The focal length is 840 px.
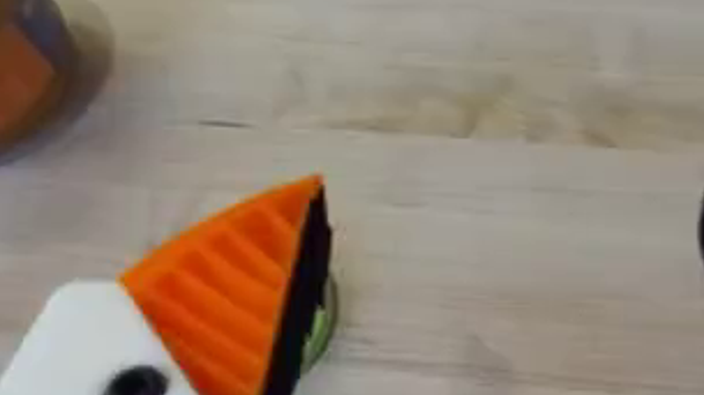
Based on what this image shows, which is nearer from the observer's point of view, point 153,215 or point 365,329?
point 365,329

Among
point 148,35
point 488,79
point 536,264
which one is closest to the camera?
point 536,264

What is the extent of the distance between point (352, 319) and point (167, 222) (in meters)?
0.125

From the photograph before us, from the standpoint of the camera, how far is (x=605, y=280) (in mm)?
421

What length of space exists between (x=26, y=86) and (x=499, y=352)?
1.011ft

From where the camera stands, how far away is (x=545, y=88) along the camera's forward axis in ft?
1.578

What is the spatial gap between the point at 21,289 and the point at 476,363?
10.00 inches

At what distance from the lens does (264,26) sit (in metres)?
0.551

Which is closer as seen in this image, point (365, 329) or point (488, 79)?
point (365, 329)

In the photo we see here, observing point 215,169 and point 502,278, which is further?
point 215,169

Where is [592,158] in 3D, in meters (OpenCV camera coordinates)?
(0.133, -0.022, 0.454)

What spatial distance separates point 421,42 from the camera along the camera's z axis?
1.694ft

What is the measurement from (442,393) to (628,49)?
0.228 meters

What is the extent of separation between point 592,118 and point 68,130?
31.4 cm

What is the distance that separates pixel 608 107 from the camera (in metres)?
0.466

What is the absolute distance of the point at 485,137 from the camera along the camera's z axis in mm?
476

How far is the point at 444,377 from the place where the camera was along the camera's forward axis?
16.54 inches

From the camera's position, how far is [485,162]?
468mm

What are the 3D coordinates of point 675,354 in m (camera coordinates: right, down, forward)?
(0.157, 0.078, 0.396)

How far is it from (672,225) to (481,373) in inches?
4.99

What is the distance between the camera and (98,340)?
13.6 centimetres

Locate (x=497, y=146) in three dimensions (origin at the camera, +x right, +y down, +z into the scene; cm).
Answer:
(8.2, -2.9, 47.2)

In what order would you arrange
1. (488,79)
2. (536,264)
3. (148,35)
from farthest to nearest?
(148,35), (488,79), (536,264)
